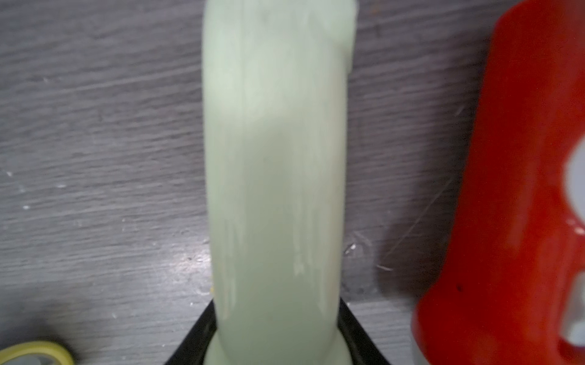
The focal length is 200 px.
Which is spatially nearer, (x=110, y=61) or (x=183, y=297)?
(x=110, y=61)

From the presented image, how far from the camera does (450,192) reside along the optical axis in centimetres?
8.0

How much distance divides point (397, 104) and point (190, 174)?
8.2cm

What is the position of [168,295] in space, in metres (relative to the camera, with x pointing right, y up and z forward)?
(-0.056, -0.051, 0.101)

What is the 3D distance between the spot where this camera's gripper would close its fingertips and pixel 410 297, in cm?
6.0

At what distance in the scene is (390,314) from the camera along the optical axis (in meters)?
0.099

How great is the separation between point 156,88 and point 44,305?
124mm

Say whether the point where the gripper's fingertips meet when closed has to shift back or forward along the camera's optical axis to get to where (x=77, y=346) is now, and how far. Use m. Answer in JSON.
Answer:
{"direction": "forward", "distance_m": 0.018}

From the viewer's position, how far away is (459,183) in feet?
0.258

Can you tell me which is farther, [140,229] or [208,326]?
[140,229]

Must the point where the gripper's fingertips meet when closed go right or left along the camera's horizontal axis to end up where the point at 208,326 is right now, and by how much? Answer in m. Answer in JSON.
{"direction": "left", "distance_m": 0.025}

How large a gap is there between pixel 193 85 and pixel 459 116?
0.311ft

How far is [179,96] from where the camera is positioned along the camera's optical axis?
75 mm

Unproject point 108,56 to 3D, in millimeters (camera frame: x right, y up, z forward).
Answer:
(-61, 42, 72)

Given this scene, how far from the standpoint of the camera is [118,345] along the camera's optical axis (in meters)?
0.112

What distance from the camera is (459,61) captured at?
6.8 centimetres

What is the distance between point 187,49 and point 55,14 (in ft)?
0.148

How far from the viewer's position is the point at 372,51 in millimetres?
68

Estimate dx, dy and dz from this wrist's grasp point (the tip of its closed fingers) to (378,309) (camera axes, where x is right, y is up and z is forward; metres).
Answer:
(0.046, -0.006, 0.003)

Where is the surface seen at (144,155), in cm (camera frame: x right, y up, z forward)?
(-5.5, 1.1, 8.1)

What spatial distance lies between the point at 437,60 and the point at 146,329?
17.0cm

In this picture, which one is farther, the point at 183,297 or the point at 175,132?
the point at 183,297

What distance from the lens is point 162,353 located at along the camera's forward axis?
0.370 ft

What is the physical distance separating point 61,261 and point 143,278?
0.040 metres

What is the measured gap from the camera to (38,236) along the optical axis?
0.309 ft
